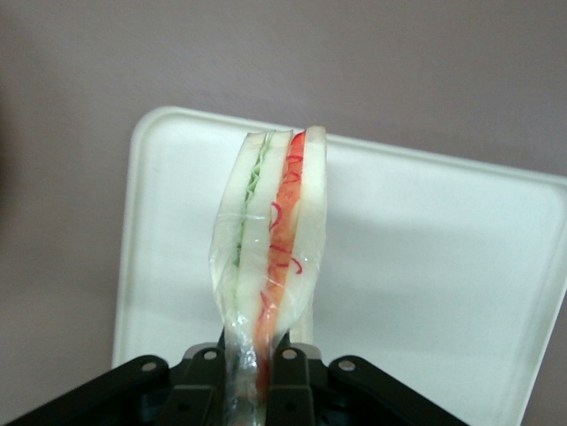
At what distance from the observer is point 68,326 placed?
0.31 meters

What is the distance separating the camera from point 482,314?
309 mm

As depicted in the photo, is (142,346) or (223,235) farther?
(142,346)

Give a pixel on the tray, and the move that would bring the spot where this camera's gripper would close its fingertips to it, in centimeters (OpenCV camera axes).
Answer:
(426, 256), offset (13.5, -1.8, 13.7)

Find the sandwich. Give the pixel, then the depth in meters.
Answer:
(271,249), 0.141 meters

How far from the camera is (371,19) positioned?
0.27 metres

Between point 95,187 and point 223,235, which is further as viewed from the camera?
point 95,187

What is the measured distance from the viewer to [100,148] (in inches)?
11.26

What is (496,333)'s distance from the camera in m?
0.31

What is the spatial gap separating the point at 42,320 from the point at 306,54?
331 mm

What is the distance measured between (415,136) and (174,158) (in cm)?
20.1

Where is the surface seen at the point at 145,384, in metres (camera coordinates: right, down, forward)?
(-0.042, 0.050, 0.102)

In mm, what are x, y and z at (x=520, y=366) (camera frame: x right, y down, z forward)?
(218, 139, 318)

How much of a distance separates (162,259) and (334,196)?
0.520 ft

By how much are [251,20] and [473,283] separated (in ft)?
0.95

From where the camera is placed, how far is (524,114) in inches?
10.95

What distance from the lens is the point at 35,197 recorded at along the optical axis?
29.3 centimetres

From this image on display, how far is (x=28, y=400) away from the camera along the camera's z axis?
0.33 meters
